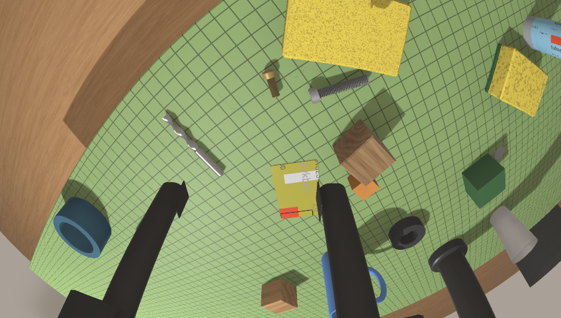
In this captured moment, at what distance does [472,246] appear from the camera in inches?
15.69

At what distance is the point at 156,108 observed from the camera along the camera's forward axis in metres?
0.237

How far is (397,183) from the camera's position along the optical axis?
295mm

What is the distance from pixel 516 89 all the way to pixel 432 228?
0.853 feet

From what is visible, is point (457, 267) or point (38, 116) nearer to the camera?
point (457, 267)

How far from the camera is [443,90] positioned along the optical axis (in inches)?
8.96

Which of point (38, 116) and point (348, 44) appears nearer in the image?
point (348, 44)

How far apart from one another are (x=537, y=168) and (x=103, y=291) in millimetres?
1112

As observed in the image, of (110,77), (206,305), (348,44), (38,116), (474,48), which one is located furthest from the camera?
(38,116)

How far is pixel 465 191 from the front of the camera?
0.309 m

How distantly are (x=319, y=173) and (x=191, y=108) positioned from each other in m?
0.162

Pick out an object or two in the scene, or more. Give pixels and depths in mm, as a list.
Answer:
- cube [362,153]: 221 mm
- block [362,189]: 266 mm
- bolt [271,82]: 218 mm
- sponge [347,33]: 169 mm
- card [296,188]: 294 mm

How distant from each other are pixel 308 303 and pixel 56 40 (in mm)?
1551

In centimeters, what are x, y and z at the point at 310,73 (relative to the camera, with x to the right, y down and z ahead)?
(2.9, -8.2, 22.3)

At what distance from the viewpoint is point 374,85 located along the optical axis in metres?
0.228

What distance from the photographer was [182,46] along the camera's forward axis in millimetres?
204

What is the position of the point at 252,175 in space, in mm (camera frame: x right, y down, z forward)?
(-33, 19, 284)

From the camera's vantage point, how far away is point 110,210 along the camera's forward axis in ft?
1.046
